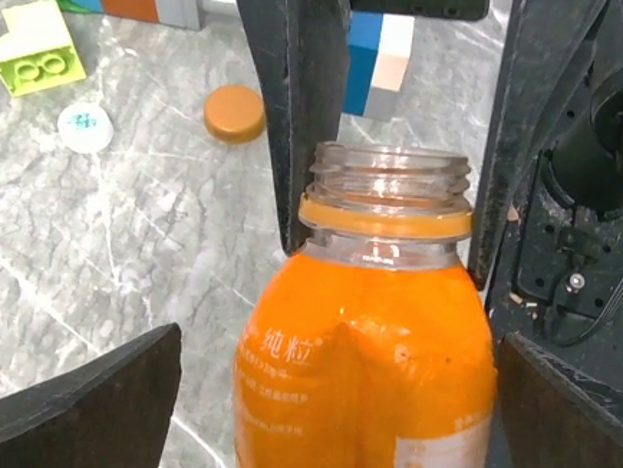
If this camera image were flipped horizontally once, which side of the yellow-green block near (33, 58) would the stubby orange plastic bottle near (365, 376) be on: left or right? left
If y grows downward from the top of the photo, does the stubby orange plastic bottle near (365, 376) have a smaller y than the yellow-green block near (33, 58)? no
With depth measured from the camera, does `depth(the stubby orange plastic bottle near (365, 376)) > depth(the yellow-green block near (33, 58))` hold? no
If the yellow-green block near (33, 58) were picked up and set down right beside the stubby orange plastic bottle near (365, 376), would it have moved mostly toward the camera or away from the camera? toward the camera
Splitting the image with a vertical line between the yellow-green block near (33, 58) and the stubby orange plastic bottle near (365, 376), is the stubby orange plastic bottle near (365, 376) in the right or left part? right
